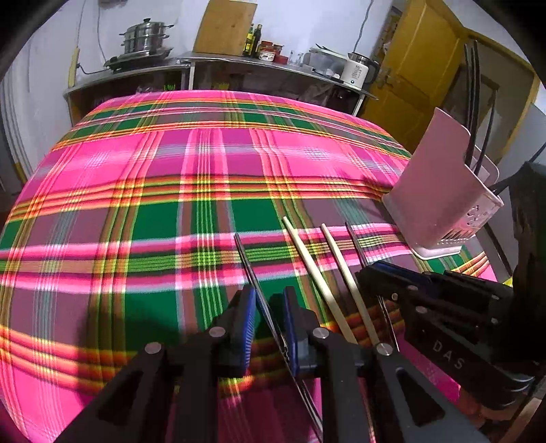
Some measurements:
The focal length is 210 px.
Question: How far off is the surface at 370,127 from whoever took this picture, in m? Just the number.
Answer: 0.470

Question: How much greater is the camera distance to the surface at 214,156 than to the surface at 273,242, in m? Just the number.
Answer: 0.048

Question: Depth-wise, which is further back, the surface at 216,219 or the surface at 368,108?
Answer: surface at 368,108

Question: Identify the one closer to the camera: the surface at 272,335 or the surface at 442,239.
Answer: surface at 272,335

Question: Distance of the surface at 214,156 relative to the surface at 368,108, in m? Just the number.
Answer: 1.457

